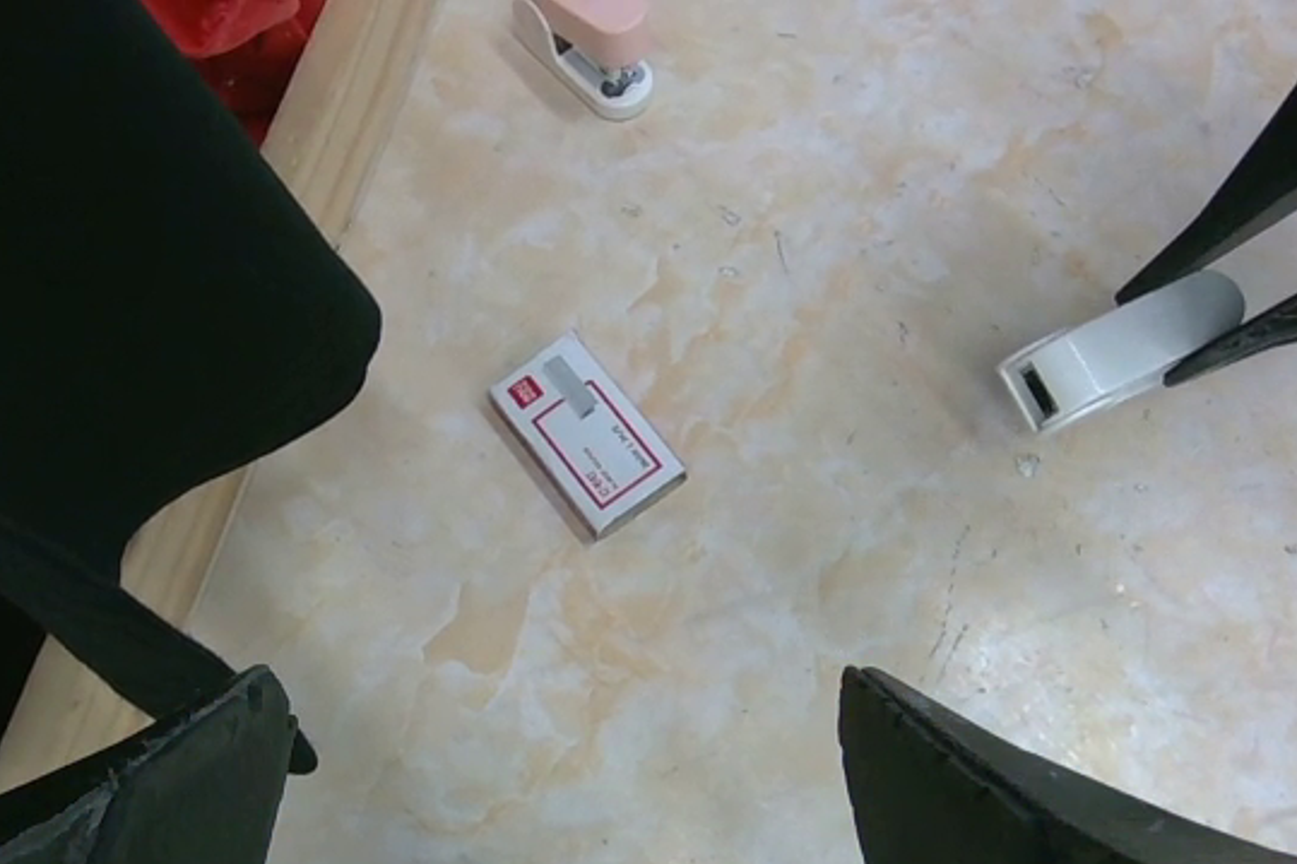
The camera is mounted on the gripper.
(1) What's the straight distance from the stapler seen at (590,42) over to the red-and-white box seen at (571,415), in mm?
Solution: Close to 147 mm.
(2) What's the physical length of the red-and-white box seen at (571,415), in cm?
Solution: I make the red-and-white box seen at (571,415) about 6.9 cm.
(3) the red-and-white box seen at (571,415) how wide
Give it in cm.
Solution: I'd say 3.9 cm.
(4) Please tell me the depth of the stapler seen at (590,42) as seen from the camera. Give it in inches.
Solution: The camera is 13.9 in from the stapler seen at (590,42).
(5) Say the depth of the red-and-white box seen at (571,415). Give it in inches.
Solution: Approximately 13.1 in.
